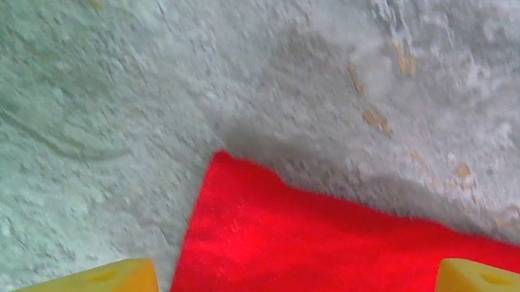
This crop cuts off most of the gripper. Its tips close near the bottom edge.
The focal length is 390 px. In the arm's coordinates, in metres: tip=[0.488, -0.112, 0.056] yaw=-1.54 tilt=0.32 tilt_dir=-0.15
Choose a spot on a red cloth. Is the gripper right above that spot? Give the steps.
Red cloth: at (298, 280)
Going straight down, the gripper lands at: (290, 232)
Offset right in the picture ≈ 0.002 m
Offset up in the picture ≈ -0.017 m
Picture right, in the arm's axes = (cos(yaw), sin(yaw)) = (cos(-1.54), sin(-1.54)) = (0.031, -1.000)
Picture up, in the arm's axes = (-sin(yaw), cos(yaw)) = (1.000, 0.031)
Move = offset right * picture right + offset up * picture up = 0.002 * (0.031, -1.000) + (-0.017) * (1.000, 0.031) = (-0.017, -0.003) m
New position = tip + move = (0.488, -0.112) + (-0.017, -0.003) = (0.471, -0.115) m
Distance to move = sqrt((-0.017)^2 + (-0.003)^2) = 0.017 m
Lined up (within 0.02 m)? 0.017 < 0.02, so yes
